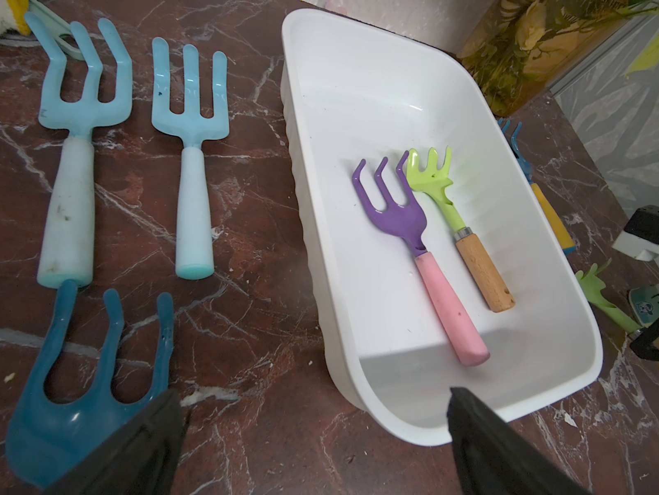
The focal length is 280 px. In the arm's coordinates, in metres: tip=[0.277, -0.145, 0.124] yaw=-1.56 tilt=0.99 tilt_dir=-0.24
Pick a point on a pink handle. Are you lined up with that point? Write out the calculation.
Pink handle: at (468, 342)
Spot straight below the gripper: (255, 401)
Error right in the picture ≈ 0.177 m
Error up in the picture ≈ 0.042 m
Picture right, in the arm's axes = (cos(yaw), sin(yaw)) = (cos(-1.56), sin(-1.56)) = (0.011, -1.000)
Picture up, in the arm's axes = (-sin(yaw), cos(yaw)) = (1.000, 0.011)
Move = error right × picture right + error up × picture up = 0.177 × (0.011, -1.000) + 0.042 × (1.000, 0.011) = (0.044, -0.177) m
Goal = tip + move = (0.277, -0.145) + (0.044, -0.177) = (0.321, -0.322) m
Length of the move = √(0.044² + (-0.177)²) = 0.182 m
Lined up (within 0.02 m)? 0.182 ≥ 0.02, so no
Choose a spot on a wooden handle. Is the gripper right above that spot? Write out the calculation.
Wooden handle: at (481, 267)
Spot straight below the gripper: (255, 401)
Error right in the picture ≈ 0.223 m
Error up in the picture ≈ 0.117 m
Picture right, in the arm's axes = (cos(yaw), sin(yaw)) = (cos(-1.56), sin(-1.56)) = (0.011, -1.000)
Picture up, in the arm's axes = (-sin(yaw), cos(yaw)) = (1.000, 0.011)
Move = error right × picture right + error up × picture up = 0.223 × (0.011, -1.000) + 0.117 × (1.000, 0.011) = (0.119, -0.222) m
Goal = tip + move = (0.277, -0.145) + (0.119, -0.222) = (0.396, -0.367) m
Length of the move = √(0.119² + (-0.222)²) = 0.252 m
Lined up (within 0.02 m)? 0.252 ≥ 0.02, so no
